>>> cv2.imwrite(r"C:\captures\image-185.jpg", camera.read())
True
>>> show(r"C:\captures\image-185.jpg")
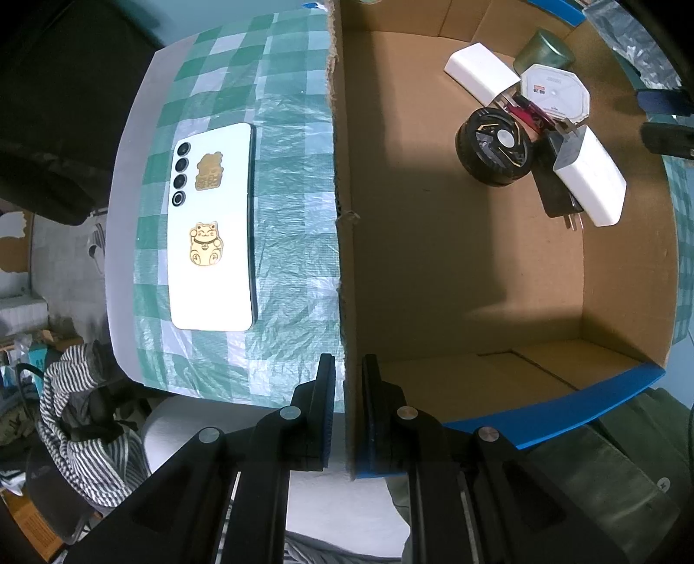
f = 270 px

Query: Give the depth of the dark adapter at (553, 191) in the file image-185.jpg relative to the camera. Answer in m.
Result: 0.149 m
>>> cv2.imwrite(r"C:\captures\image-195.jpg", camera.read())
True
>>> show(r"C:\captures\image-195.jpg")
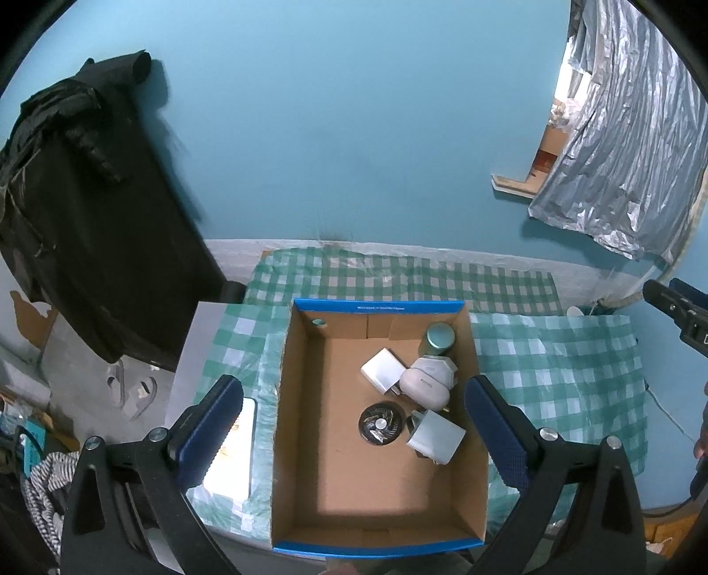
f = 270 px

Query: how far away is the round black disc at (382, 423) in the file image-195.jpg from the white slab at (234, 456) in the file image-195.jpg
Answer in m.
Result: 0.220 m
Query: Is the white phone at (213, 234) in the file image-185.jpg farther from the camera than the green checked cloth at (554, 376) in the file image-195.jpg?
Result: No
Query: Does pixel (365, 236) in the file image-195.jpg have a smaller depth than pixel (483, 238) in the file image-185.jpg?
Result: No
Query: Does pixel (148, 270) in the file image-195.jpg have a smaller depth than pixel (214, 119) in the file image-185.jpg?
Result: No
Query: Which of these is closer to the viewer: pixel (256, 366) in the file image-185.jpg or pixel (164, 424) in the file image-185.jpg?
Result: Pixel (256, 366) in the file image-185.jpg
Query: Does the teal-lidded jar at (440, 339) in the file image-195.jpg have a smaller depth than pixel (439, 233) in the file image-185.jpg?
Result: No
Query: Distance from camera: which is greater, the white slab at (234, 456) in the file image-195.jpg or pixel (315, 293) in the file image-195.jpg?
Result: Pixel (315, 293) in the file image-195.jpg
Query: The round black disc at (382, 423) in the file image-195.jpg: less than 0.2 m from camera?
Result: No
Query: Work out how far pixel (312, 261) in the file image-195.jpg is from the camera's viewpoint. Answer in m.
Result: 0.933 m
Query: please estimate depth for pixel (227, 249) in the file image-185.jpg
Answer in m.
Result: 0.175 m
